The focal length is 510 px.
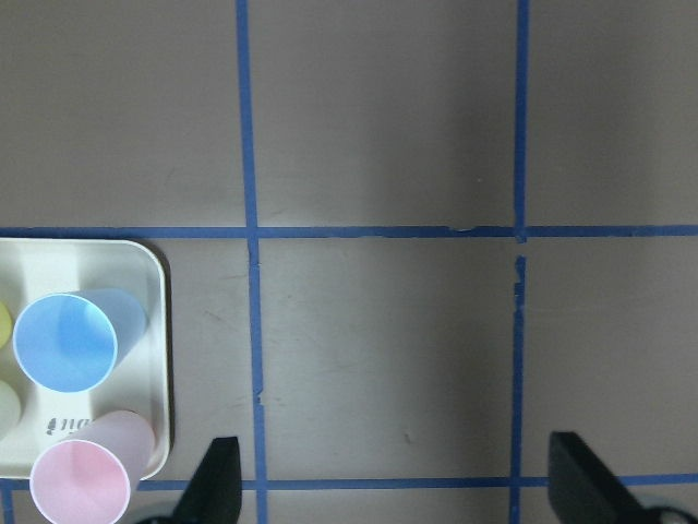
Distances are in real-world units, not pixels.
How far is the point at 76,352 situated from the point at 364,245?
0.262m

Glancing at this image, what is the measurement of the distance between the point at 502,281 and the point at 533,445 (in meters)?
0.162

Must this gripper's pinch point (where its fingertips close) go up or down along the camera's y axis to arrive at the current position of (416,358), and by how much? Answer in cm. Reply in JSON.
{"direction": "down", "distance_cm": 3.0}

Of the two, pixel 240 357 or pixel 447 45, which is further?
pixel 240 357

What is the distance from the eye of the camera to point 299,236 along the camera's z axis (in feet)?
1.491

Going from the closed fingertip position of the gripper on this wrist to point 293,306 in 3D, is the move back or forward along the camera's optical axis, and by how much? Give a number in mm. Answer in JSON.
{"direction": "forward", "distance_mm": 302}

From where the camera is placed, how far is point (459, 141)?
44.6 centimetres

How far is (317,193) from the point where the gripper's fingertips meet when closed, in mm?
317

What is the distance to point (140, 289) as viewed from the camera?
1.491ft

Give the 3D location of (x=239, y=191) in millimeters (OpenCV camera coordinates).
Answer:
(-100, -64, 449)

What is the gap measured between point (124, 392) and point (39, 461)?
3.64 inches

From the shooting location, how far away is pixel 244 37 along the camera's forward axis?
43.4 centimetres

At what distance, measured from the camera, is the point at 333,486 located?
0.483 meters

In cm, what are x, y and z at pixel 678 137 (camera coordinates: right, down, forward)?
(29.0, -11.3, 44.8)

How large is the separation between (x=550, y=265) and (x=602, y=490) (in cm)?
37.0

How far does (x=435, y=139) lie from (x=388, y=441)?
282mm

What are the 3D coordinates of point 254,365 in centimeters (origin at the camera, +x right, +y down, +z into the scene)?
(-9.0, 9.3, 46.8)

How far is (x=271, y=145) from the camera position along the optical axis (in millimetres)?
445

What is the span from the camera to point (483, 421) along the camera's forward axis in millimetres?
477

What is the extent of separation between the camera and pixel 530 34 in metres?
0.436

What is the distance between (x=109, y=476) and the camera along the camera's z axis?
41.7 cm

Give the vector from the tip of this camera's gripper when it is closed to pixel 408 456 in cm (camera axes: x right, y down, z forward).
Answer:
(4.1, 12.5, 32.0)

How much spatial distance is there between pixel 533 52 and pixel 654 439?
1.235 ft
